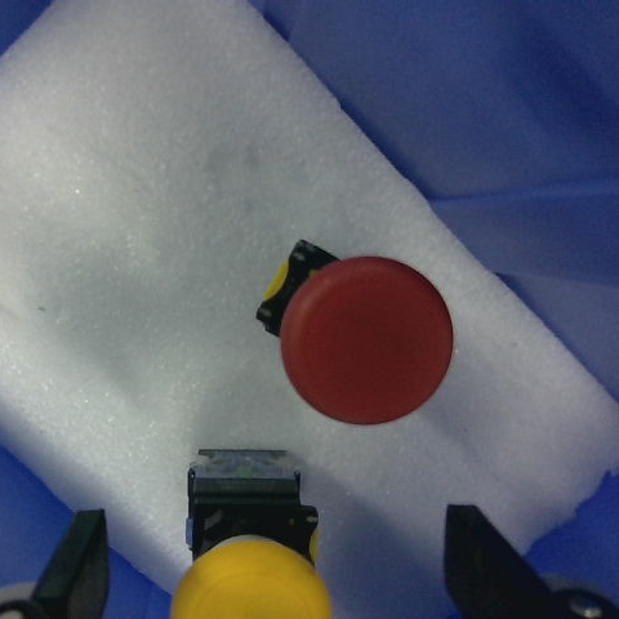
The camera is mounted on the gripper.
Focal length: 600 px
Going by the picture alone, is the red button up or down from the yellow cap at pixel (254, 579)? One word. up
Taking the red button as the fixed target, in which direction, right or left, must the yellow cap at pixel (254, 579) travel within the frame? right
